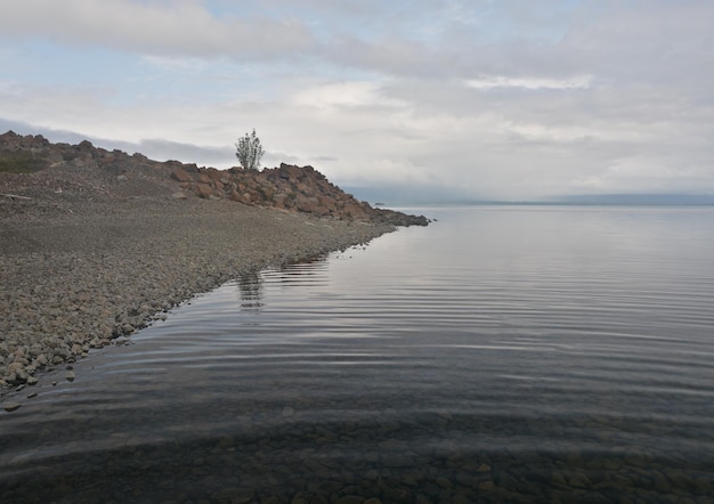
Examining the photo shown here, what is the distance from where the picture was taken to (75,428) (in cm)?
812

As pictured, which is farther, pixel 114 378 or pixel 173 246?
pixel 173 246

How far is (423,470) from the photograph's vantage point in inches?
269

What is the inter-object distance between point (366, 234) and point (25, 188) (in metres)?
31.1

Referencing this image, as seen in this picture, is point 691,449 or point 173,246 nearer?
point 691,449

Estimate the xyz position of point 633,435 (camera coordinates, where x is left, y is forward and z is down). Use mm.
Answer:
(-4147, 7797, 2745)

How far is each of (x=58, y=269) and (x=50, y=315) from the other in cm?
629

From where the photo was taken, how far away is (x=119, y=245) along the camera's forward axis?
2597 cm

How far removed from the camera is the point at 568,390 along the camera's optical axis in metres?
9.62

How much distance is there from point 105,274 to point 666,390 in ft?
59.3

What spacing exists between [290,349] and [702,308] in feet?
46.7

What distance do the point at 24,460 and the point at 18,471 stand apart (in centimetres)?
32

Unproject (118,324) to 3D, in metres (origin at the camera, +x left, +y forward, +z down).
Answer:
(6.48, 14.10, 1.96)

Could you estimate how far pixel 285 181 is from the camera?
249 feet

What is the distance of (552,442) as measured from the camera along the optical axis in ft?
24.7

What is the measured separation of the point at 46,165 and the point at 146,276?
36627 millimetres

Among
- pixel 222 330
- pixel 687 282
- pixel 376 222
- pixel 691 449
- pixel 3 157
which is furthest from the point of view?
pixel 376 222

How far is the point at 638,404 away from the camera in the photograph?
8.95 m

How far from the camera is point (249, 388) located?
32.2 ft

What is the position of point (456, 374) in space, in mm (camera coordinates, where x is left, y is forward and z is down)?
(-2020, 10523, 2481)

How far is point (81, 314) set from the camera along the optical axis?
1426 cm

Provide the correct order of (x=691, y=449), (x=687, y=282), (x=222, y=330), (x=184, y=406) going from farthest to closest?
(x=687, y=282) → (x=222, y=330) → (x=184, y=406) → (x=691, y=449)
